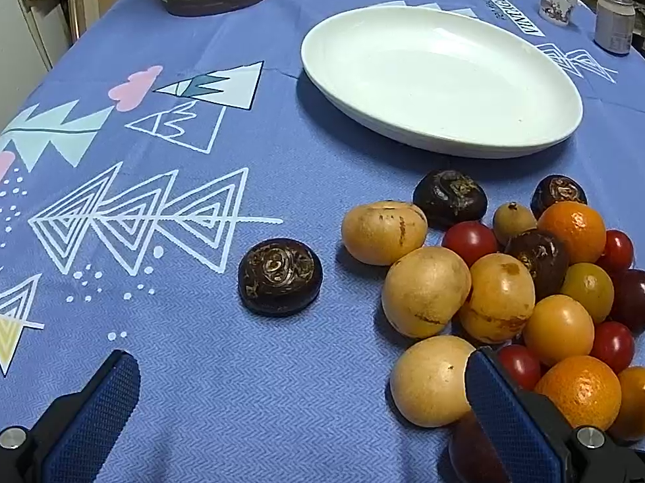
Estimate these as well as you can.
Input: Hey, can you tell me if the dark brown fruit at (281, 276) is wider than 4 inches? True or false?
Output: False.
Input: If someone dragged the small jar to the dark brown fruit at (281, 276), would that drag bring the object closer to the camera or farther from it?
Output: closer
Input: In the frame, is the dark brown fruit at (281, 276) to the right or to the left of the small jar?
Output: left
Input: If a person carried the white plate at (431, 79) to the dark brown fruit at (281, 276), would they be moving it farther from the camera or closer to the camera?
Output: closer
